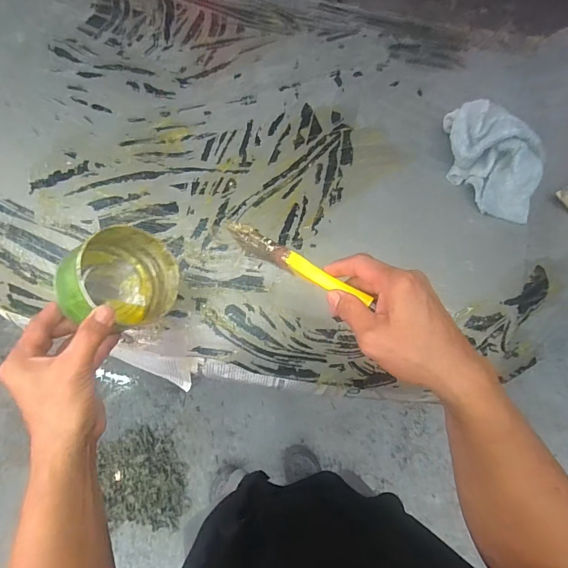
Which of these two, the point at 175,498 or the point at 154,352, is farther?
the point at 175,498

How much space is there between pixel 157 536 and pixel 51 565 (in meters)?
1.04

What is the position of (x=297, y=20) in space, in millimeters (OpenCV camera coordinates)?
(27, -529, 752)

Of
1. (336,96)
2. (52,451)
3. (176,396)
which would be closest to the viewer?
(52,451)

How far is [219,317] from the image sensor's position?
1.616 feet

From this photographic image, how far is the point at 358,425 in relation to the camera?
53.99 inches

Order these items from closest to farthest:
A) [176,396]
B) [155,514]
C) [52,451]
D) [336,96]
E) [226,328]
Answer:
1. [52,451]
2. [226,328]
3. [336,96]
4. [155,514]
5. [176,396]

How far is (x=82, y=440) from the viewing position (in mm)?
320

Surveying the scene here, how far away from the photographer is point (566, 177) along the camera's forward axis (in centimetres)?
63.1

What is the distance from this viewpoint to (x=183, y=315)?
1.611 feet

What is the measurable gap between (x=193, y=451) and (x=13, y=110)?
3.578 feet

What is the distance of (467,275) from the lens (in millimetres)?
540

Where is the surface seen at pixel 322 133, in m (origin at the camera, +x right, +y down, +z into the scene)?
(0.062, -0.244, 0.608)

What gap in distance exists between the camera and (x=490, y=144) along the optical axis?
1.810ft

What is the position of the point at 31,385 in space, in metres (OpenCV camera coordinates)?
(-0.213, 0.085, 0.316)

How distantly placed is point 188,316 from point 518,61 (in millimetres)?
859

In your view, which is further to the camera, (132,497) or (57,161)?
(132,497)

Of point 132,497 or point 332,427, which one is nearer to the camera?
point 132,497

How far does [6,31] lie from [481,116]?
81.9 cm

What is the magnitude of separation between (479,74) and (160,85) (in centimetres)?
60.6

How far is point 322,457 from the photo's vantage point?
4.272 ft

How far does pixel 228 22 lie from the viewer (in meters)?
0.72

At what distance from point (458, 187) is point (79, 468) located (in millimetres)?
605
